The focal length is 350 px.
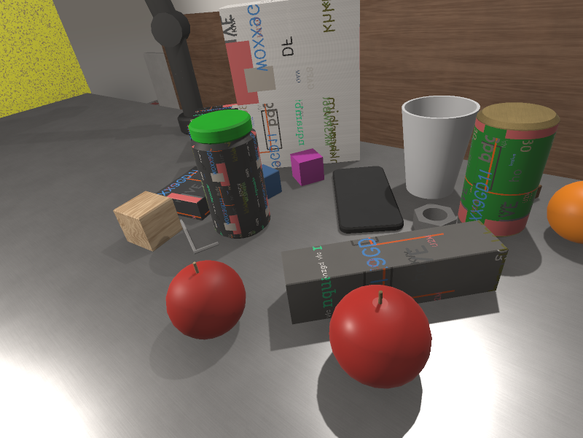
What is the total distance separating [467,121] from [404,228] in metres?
0.132

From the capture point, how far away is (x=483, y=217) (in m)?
0.356

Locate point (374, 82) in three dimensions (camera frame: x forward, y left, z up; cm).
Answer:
(91.1, -21.5, 35.4)

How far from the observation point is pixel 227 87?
127.2 cm

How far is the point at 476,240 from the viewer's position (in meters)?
0.293

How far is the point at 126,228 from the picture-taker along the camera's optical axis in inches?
16.29

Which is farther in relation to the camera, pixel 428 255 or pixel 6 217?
pixel 6 217

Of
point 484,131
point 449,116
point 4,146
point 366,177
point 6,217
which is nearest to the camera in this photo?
point 484,131

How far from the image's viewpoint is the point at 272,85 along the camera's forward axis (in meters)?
0.487

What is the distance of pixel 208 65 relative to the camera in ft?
4.182

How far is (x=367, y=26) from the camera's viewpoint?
85.0 cm

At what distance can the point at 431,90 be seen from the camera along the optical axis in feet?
2.725

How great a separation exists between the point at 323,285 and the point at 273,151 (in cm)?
31.1

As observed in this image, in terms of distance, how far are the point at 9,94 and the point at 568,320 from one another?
1.397 m

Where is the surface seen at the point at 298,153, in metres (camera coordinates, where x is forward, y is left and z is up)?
(0.508, -0.010, 0.095)

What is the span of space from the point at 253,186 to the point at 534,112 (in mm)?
275

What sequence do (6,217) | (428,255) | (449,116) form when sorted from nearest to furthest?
(428,255), (449,116), (6,217)

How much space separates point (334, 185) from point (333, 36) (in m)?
0.192

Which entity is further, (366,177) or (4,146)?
(4,146)

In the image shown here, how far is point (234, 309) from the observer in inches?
10.94

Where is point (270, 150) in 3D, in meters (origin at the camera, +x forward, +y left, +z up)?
(0.542, 0.032, 0.105)

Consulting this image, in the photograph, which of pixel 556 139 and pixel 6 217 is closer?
pixel 6 217

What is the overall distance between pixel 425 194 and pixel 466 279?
165 mm
